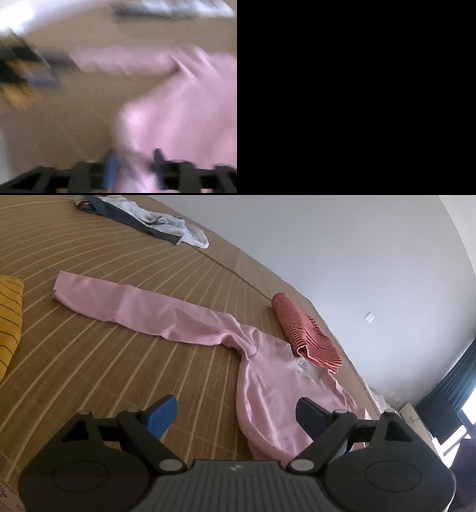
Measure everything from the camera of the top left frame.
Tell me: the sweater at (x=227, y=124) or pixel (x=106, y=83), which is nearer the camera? The sweater at (x=227, y=124).
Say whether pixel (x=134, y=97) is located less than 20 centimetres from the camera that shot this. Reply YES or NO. NO.
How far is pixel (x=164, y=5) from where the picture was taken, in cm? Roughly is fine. 96 centimetres.
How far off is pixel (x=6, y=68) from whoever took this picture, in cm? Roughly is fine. 18 centimetres.
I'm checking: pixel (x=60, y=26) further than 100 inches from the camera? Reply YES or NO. NO.
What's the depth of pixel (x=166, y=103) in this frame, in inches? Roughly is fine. 12 inches.
